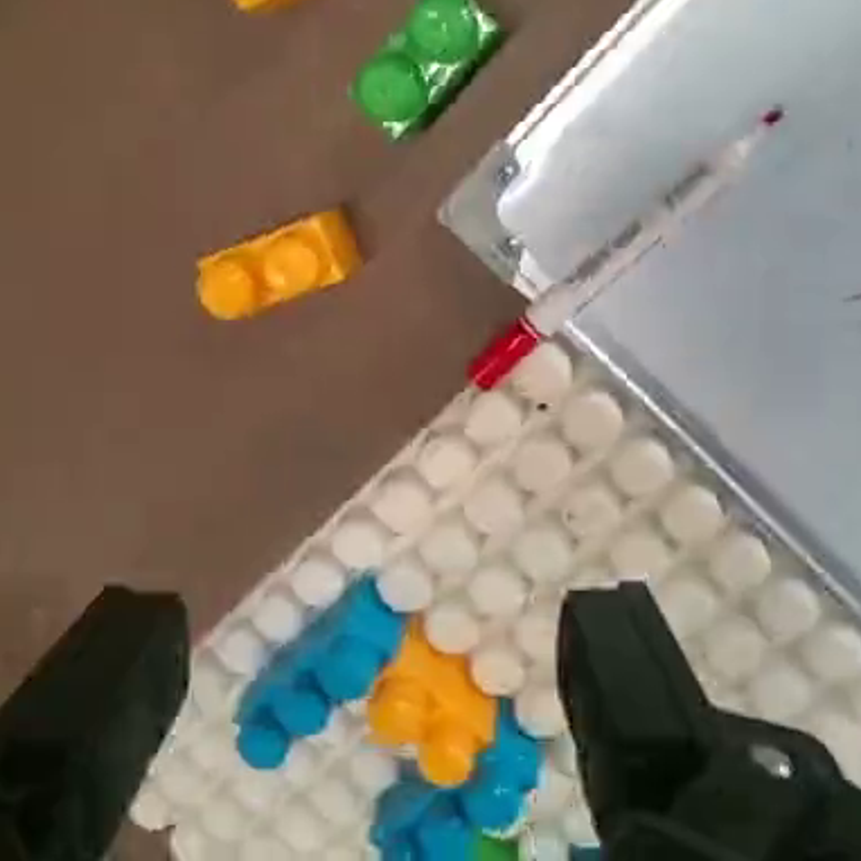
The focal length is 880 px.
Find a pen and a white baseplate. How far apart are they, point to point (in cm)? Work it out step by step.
Pen: pixel (566, 298), depth ≈ 37.8 cm
White baseplate: pixel (542, 487), depth ≈ 39.7 cm
Gap in the image plane ≈ 8.6 cm
Depth gap = 39.7 - 37.8 = 1.9 cm
Total distance = √(gap in the image plane² + depth gap²) = √(8.6² + 1.9²) = 8.8 cm
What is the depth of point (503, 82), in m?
0.388
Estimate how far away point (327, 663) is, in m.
0.398
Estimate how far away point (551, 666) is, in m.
0.427
